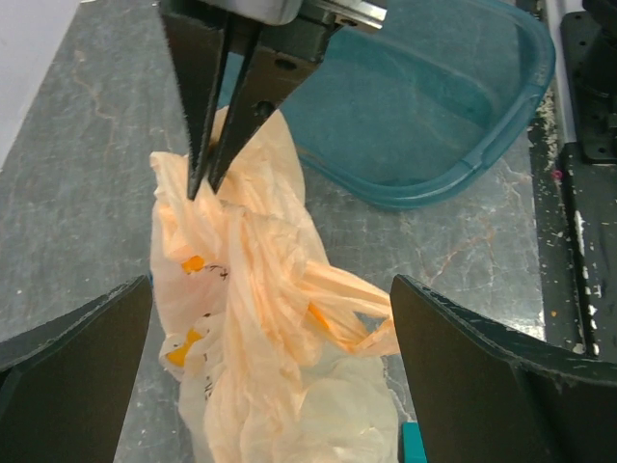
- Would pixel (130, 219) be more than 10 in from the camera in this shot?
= Yes.
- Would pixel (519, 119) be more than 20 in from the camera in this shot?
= No.
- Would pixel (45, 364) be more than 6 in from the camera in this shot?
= No.
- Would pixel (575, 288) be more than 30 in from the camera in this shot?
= No.
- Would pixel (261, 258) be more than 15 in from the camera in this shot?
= No.
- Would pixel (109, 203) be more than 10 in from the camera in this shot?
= Yes.
